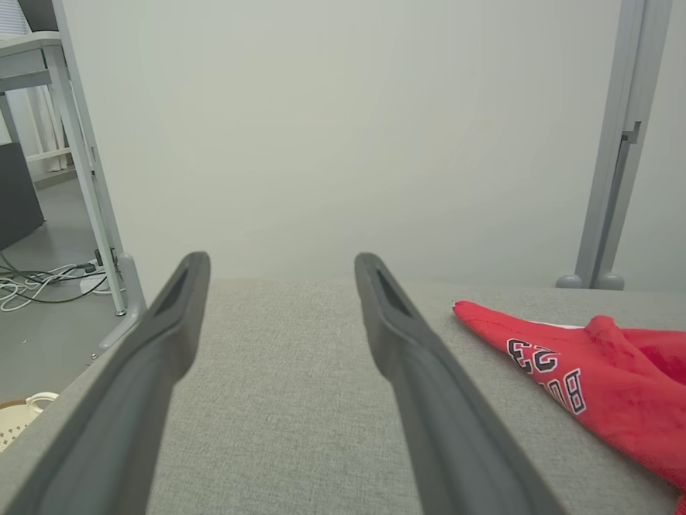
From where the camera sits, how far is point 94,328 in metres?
0.961

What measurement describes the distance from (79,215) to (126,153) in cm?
150.8

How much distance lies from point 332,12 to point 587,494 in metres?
0.655

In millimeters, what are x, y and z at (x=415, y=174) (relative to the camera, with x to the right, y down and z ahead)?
(126, -146, 675)

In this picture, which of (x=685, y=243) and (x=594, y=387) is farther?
(x=685, y=243)

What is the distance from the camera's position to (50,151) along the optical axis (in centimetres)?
271.8

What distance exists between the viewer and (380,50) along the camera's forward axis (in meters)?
0.601

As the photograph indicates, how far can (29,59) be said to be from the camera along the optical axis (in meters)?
0.832

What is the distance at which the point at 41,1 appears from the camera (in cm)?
98.7

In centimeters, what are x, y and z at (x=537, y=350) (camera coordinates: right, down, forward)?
(14.3, 6.9, 30.2)

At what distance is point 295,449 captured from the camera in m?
0.251

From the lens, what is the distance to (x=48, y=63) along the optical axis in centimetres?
81.2

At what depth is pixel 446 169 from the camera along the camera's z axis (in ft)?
2.178

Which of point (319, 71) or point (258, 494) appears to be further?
point (319, 71)

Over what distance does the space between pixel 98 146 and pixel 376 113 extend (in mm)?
609

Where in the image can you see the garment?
(649, 388)

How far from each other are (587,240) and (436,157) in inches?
11.42

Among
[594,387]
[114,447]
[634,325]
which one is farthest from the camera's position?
[634,325]
